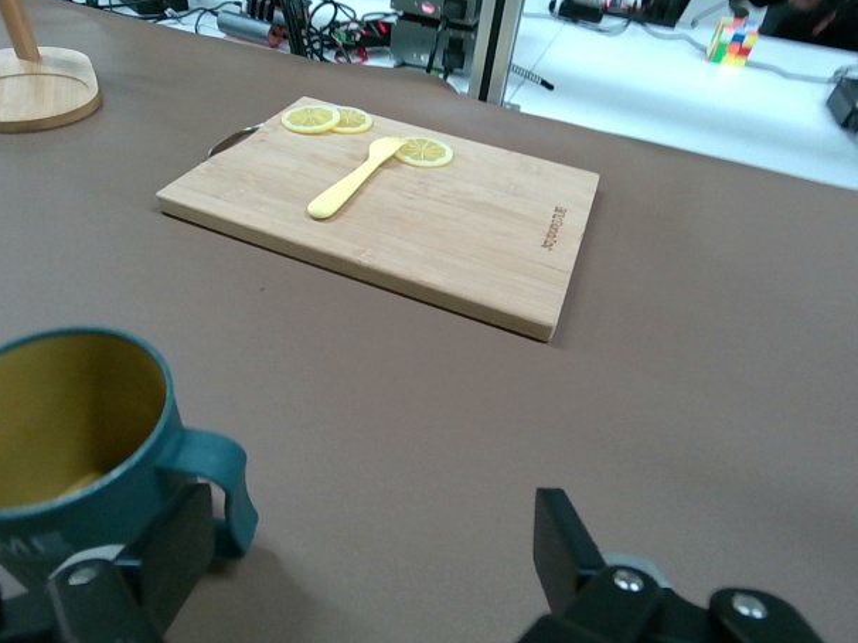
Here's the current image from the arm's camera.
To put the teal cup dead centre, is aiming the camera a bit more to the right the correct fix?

no

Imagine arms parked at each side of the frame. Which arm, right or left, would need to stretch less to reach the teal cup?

left

